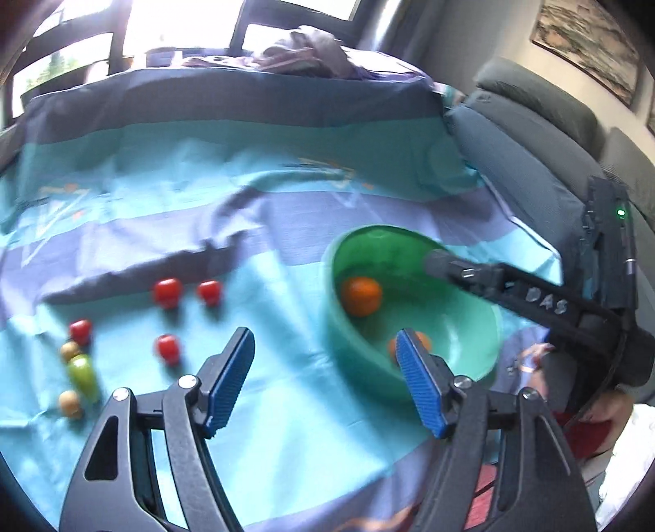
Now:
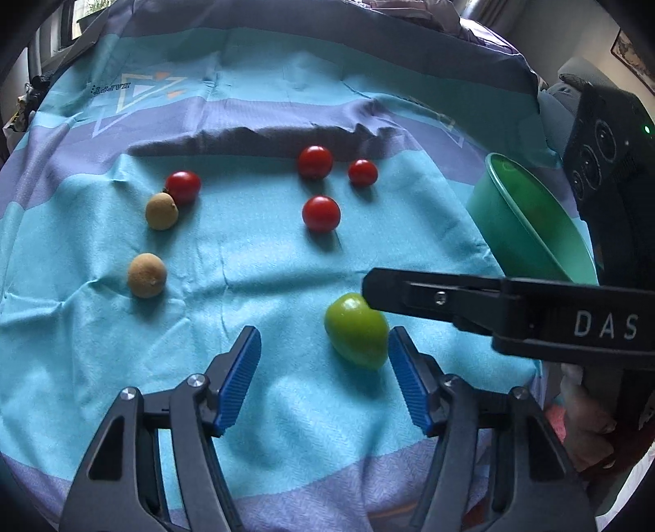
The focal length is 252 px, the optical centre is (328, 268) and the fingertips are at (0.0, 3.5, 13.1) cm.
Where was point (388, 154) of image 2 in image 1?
[236, 265]
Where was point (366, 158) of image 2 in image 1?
[212, 277]
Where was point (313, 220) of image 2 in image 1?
[162, 356]
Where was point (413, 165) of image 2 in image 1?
[255, 275]
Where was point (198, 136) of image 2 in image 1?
[82, 286]
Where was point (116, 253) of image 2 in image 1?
[51, 391]
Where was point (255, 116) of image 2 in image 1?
[130, 243]
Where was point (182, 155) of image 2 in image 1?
[76, 303]
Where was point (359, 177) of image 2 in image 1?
[205, 299]
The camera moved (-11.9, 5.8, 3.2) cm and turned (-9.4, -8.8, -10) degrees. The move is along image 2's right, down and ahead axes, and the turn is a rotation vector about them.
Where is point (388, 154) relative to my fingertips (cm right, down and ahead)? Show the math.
Match in image 1: (236, 265)
Lens distortion: too large to triangulate
Estimated depth: about 24.6 cm
Right of the camera: about 6.5 cm
Down from the camera: about -12.2 cm
From the fingertips = (right, down, depth) - fingertips = (6.5, -12.2, 24.6) - (0.0, 3.5, 13.1) = (6.5, -15.7, 11.5) cm
Between the fingers? no
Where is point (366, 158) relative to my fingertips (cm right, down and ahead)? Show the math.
Match in image 1: (212, 277)
Lens distortion: too large to triangulate
Estimated depth: about 24.3 cm
Right of the camera: about 3.9 cm
Down from the camera: about -11.4 cm
From the fingertips = (right, down, depth) - fingertips = (3.9, -11.4, 24.3) - (0.0, 3.5, 13.1) = (3.9, -14.9, 11.2) cm
Between the fingers? no
